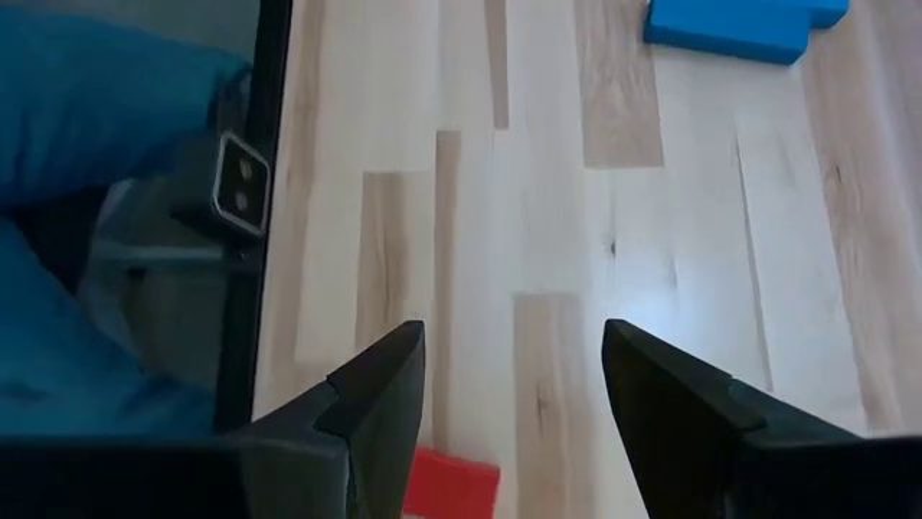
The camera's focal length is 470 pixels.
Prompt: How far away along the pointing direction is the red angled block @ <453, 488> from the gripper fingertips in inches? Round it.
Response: 3 in

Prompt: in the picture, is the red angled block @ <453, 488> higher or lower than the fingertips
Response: lower

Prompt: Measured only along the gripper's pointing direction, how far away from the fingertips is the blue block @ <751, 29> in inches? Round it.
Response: 8 in

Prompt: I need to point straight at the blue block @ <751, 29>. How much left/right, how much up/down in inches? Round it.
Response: right by 6 in; up by 3 in

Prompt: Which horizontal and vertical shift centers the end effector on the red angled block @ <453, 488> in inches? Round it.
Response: left by 1 in; down by 5 in

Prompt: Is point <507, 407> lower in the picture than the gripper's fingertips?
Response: yes

